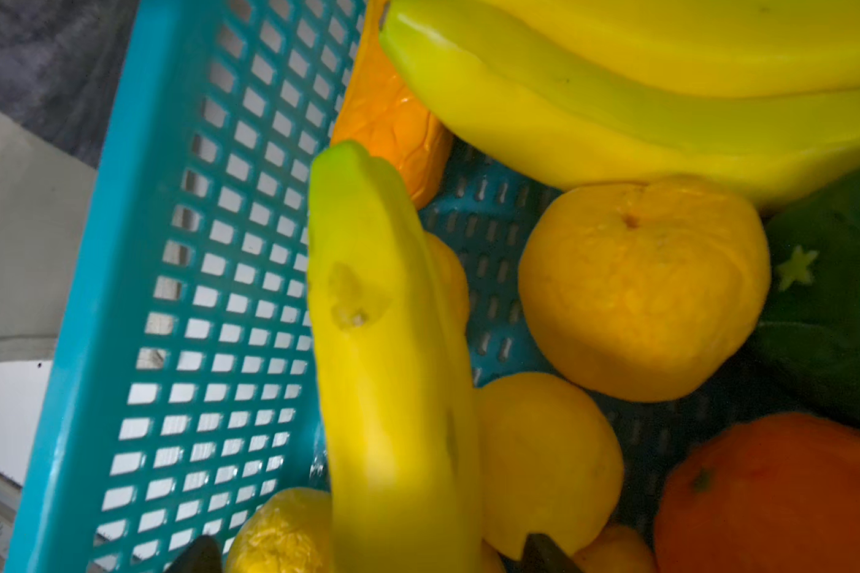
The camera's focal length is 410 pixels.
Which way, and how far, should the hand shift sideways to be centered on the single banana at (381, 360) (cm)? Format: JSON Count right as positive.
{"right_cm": 0.3}
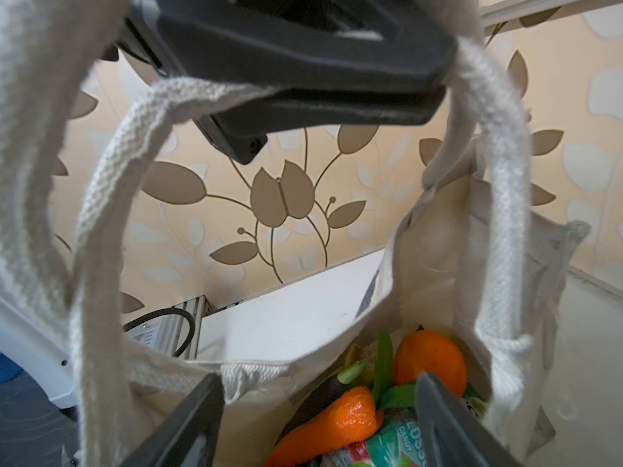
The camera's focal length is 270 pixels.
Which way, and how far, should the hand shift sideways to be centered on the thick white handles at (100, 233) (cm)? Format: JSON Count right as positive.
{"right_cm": -6.9}
